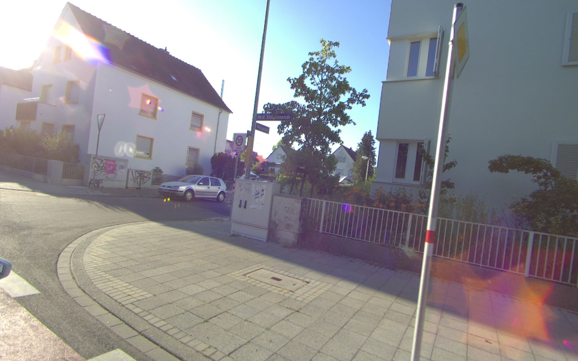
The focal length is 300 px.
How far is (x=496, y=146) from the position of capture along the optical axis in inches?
293

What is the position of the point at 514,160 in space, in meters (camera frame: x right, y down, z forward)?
(4.90, -0.60, 6.51)

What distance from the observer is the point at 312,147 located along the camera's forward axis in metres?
8.32

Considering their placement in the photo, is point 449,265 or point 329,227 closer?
point 449,265

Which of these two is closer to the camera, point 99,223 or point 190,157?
point 99,223

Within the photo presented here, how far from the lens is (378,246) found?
6173 millimetres

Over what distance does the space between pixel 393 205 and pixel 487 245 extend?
2.02 m

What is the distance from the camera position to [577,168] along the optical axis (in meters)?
6.61

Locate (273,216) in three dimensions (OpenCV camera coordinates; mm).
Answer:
(-404, 643, 7116)

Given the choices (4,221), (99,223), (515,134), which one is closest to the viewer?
(4,221)

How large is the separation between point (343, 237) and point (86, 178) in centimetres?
1463

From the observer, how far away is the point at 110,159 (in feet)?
52.6

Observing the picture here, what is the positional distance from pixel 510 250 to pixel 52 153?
61.4 feet

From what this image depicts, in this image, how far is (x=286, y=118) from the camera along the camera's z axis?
7.71 metres

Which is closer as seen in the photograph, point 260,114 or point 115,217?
point 260,114

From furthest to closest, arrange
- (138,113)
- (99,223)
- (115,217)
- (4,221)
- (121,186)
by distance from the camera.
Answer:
(138,113) → (121,186) → (115,217) → (99,223) → (4,221)

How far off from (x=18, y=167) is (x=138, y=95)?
8.06 m

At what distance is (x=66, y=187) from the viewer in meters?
14.1

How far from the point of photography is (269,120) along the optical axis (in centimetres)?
806

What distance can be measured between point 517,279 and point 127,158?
22.2m

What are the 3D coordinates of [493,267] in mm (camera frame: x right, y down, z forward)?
(3667, 1376, 5366)

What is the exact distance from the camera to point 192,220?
10.6 meters

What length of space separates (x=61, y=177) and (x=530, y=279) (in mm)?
18147
